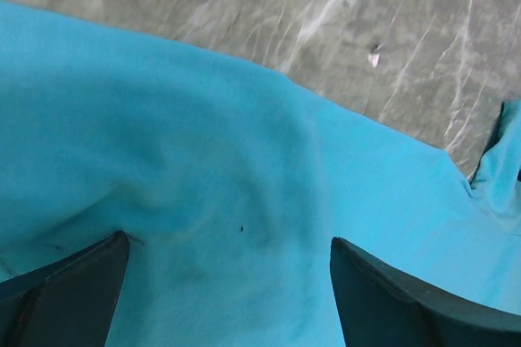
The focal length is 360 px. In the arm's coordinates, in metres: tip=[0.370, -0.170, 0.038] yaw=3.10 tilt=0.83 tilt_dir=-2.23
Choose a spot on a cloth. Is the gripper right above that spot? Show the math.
Cloth: at (93, 130)
Spot straight below the gripper: (200, 227)
Gap right in the picture ≈ -0.045 m
Gap up in the picture ≈ 0.046 m
Picture right, in the arm's axes = (cos(yaw), sin(yaw)) = (cos(3.10), sin(3.10)) = (-0.999, 0.042)
Picture up, in the arm's axes = (-sin(yaw), cos(yaw)) = (-0.042, -0.999)
Move = gap right * picture right + gap up * picture up = -0.045 * (-0.999, 0.042) + 0.046 * (-0.042, -0.999) = (0.043, -0.048) m
Target = tip + move = (0.370, -0.170) + (0.043, -0.048) = (0.413, -0.218) m
Distance to move = sqrt(0.043^2 + (-0.048)^2) = 0.064 m
Lined up (within 0.02 m)? 0.064 >= 0.02, so no
